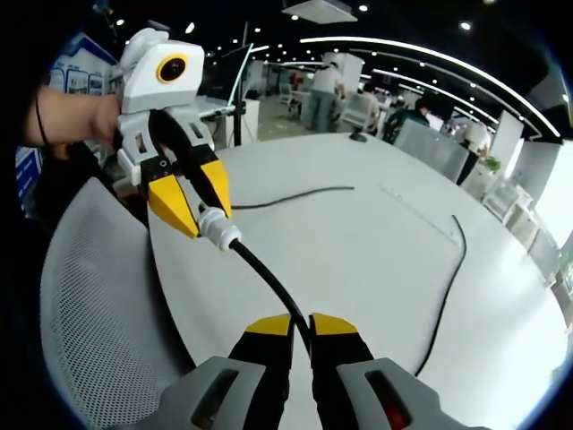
Compute the depth of the point at 219,319 in camera coordinates. In centimetres, please. 20.6cm.
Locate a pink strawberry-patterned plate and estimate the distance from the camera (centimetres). I'd need a view that shows the pink strawberry-patterned plate, and this one doesn't.
What's the distance from my viewpoint to the point at 284,222? In centimetres, please. 35.3cm.
Is it more than 6.3cm from the camera to the gland? Yep.
